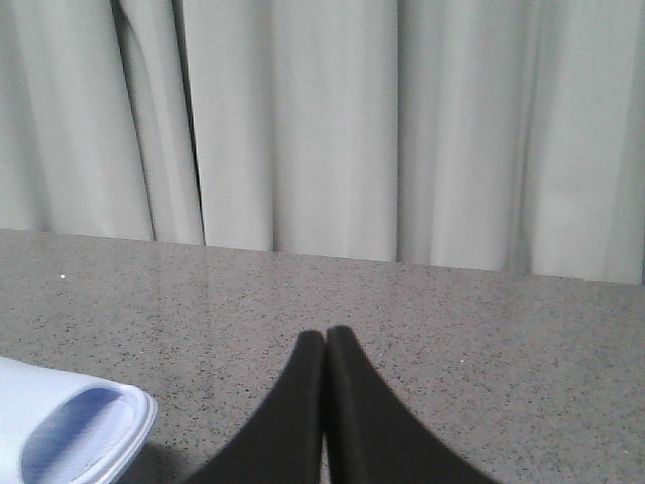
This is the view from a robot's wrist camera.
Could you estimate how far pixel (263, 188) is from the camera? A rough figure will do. approximately 0.64 meters
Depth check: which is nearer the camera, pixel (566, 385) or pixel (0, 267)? pixel (566, 385)
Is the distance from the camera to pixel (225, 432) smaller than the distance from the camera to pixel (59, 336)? yes
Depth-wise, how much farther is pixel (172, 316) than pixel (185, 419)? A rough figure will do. approximately 0.14 meters
